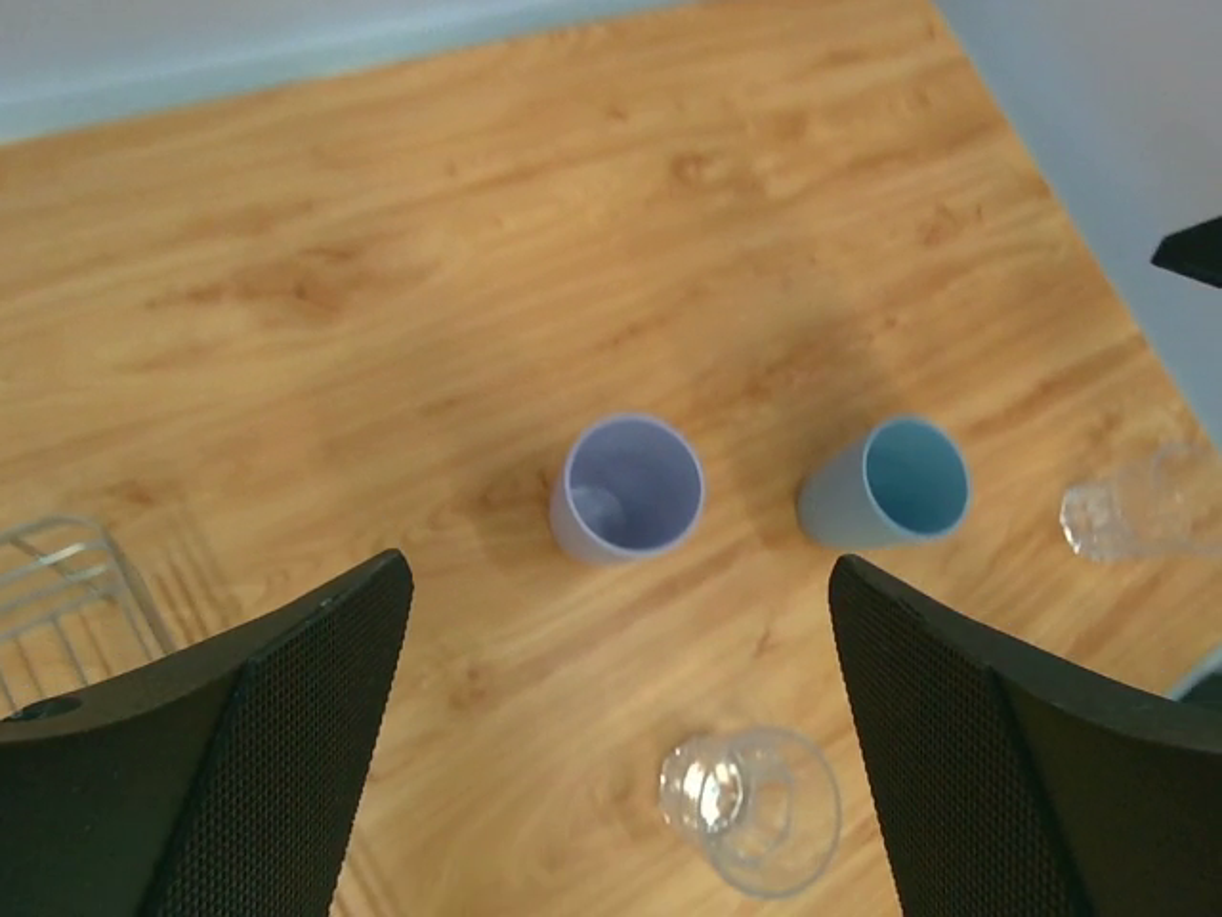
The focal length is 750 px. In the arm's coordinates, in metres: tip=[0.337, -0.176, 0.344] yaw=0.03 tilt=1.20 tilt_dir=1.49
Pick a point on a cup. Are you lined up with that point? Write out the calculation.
Cup: at (631, 488)
Spot straight below the gripper: (478, 664)
Offset right in the image ≈ 0.087 m
Offset up in the image ≈ 0.108 m
Image right, in the arm's axes = (cos(yaw), sin(yaw)) = (cos(0.03), sin(0.03)) = (1.000, 0.030)
Image up, in the arm's axes = (-sin(yaw), cos(yaw)) = (-0.030, 1.000)
Move = offset right * image right + offset up * image up = 0.087 * (1.000, 0.030) + 0.108 * (-0.030, 1.000) = (0.084, 0.111) m
New position = tip + move = (0.337, -0.176) + (0.084, 0.111) = (0.421, -0.065) m
Distance to move = sqrt(0.084^2 + 0.111^2) = 0.139 m
Lined up (within 0.02 m)? 0.139 >= 0.02, so no
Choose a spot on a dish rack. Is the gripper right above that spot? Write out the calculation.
Dish rack: at (83, 625)
Spot straight below the gripper: (478, 664)
Offset right in the image ≈ -0.213 m
Offset up in the image ≈ 0.015 m
Image right, in the arm's axes = (cos(yaw), sin(yaw)) = (cos(0.03), sin(0.03)) = (1.000, 0.030)
Image up, in the arm's axes = (-sin(yaw), cos(yaw)) = (-0.030, 1.000)
Move = offset right * image right + offset up * image up = -0.213 * (1.000, 0.030) + 0.015 * (-0.030, 1.000) = (-0.213, 0.009) m
New position = tip + move = (0.337, -0.176) + (-0.213, 0.009) = (0.124, -0.167) m
Distance to move = sqrt((-0.213)^2 + 0.009^2) = 0.213 m
Lined up (within 0.02 m)? 0.213 >= 0.02, so no
